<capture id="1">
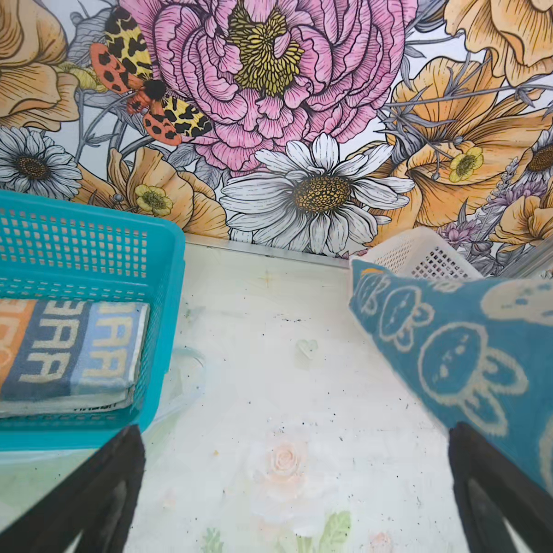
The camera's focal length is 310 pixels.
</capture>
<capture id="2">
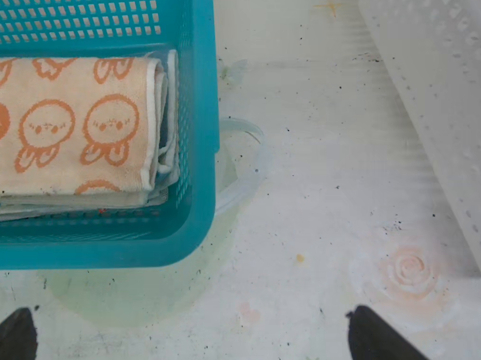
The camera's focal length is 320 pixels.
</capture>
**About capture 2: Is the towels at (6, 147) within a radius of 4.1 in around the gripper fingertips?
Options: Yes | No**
No

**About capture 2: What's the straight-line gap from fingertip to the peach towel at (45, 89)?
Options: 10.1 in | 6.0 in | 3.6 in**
10.1 in

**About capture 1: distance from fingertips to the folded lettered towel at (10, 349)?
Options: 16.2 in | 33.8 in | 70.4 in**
16.2 in

